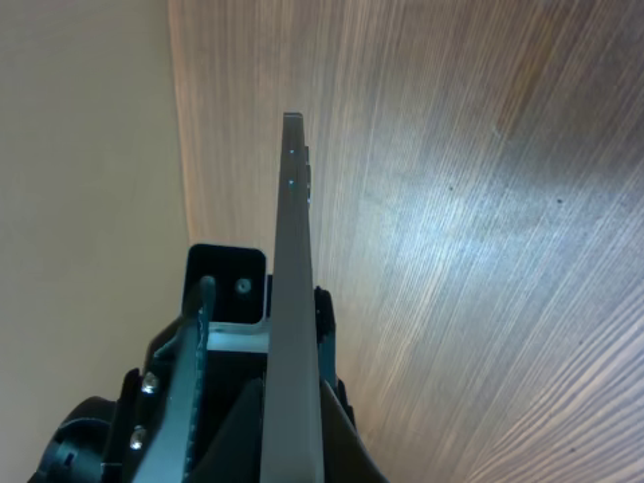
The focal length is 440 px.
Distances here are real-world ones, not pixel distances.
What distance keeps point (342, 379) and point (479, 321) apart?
24.8cm

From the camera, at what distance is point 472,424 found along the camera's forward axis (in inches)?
19.28

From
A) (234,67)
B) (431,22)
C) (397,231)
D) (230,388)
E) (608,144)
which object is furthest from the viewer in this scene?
(234,67)

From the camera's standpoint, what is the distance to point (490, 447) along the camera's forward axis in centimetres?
48.8

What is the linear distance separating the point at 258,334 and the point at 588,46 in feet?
0.85

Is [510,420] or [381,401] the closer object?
[510,420]

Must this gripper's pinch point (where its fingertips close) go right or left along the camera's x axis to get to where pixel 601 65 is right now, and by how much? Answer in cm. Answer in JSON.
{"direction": "right", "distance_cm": 17.6}

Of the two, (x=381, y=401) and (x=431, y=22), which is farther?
(x=381, y=401)

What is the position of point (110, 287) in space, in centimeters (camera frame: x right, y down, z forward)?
(-30.1, 6.6, 59.7)

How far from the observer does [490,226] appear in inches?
14.45

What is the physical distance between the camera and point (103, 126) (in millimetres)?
476

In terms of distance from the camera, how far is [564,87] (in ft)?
0.95

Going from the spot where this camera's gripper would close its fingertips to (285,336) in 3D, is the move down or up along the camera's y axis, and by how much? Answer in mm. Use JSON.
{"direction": "up", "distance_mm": 18}

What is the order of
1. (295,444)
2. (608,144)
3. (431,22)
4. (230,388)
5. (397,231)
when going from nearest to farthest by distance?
1. (295,444)
2. (230,388)
3. (608,144)
4. (431,22)
5. (397,231)

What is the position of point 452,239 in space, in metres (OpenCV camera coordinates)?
(0.115, -0.002, 0.394)

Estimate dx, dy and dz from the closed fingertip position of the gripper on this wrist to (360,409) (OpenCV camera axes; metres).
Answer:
(0.060, 0.201, 0.518)

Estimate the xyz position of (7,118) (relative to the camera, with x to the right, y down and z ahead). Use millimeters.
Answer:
(-299, -117, 389)

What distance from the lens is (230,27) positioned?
0.43 metres

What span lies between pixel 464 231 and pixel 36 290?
487mm

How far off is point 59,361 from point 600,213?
2.131ft

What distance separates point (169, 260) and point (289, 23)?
1.391ft

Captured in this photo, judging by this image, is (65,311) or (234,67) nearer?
(234,67)

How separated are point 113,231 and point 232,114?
0.23m

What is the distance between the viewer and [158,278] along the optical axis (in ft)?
2.21

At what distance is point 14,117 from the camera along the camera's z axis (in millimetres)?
393

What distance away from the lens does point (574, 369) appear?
0.38 m

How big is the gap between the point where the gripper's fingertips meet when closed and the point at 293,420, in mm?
30
